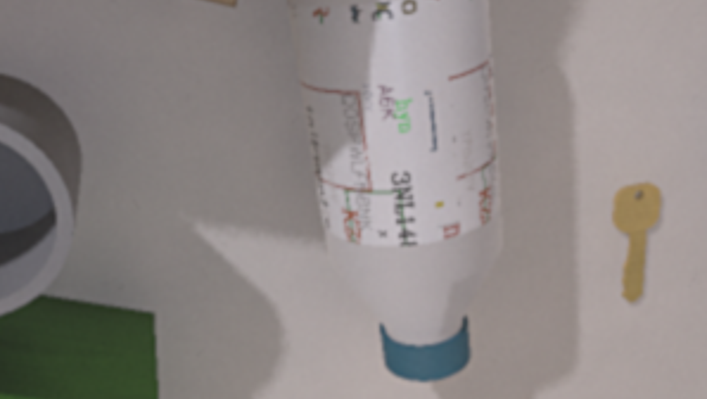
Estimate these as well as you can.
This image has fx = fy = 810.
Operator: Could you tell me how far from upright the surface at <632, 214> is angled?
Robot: 90°.
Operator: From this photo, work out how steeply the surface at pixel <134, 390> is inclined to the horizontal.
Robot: 90°.
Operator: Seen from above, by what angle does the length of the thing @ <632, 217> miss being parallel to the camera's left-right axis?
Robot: 85°.
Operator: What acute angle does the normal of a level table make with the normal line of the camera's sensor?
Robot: 25°.
